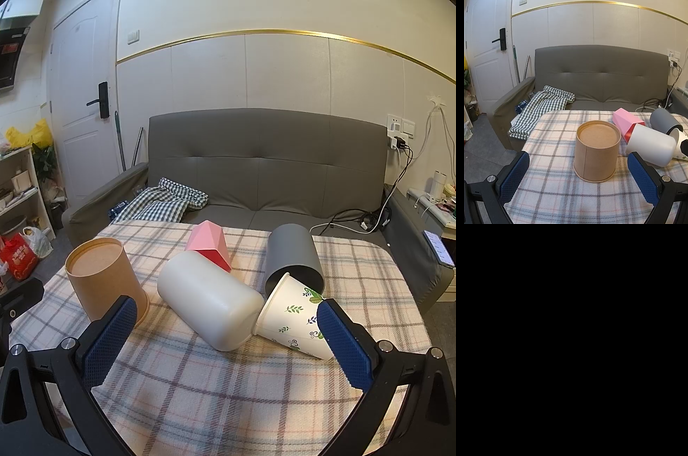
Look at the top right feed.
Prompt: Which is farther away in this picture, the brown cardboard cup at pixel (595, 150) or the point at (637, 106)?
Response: the point at (637, 106)

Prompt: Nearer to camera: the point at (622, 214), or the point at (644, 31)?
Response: the point at (622, 214)

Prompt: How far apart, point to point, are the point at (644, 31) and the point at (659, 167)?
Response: 1.080 m

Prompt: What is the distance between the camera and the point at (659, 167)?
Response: 0.210 m

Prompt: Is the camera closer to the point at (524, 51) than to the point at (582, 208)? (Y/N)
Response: N

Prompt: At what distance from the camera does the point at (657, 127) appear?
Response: 0.285 m

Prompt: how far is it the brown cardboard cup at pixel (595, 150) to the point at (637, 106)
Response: 0.875 m

